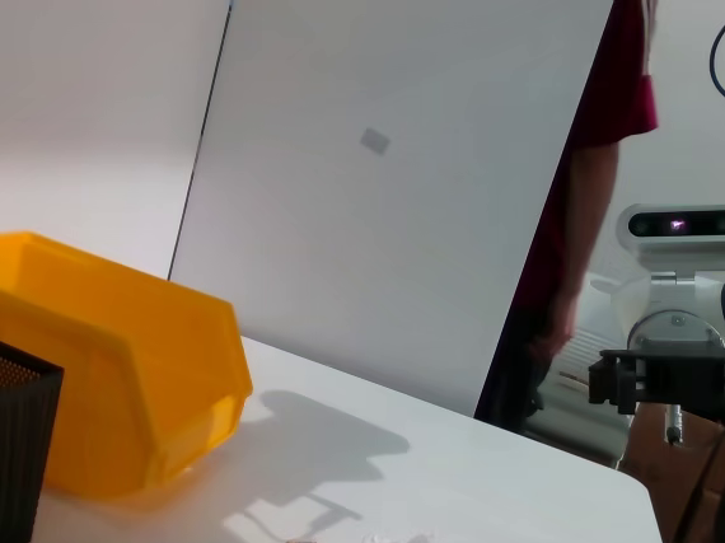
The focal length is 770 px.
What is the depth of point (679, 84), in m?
2.18
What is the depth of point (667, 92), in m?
2.19
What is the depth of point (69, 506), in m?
0.49
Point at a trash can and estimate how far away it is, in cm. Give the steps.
Location: (23, 458)
Opposite edges: (31, 356), (31, 538)
Size in pixels = 538 - 356 = 182 px
Actual size ≈ 10.6 cm
Distance from the camera = focal length · actual size / size in pixels = 770 · 10.6 / 182 = 44.8 cm
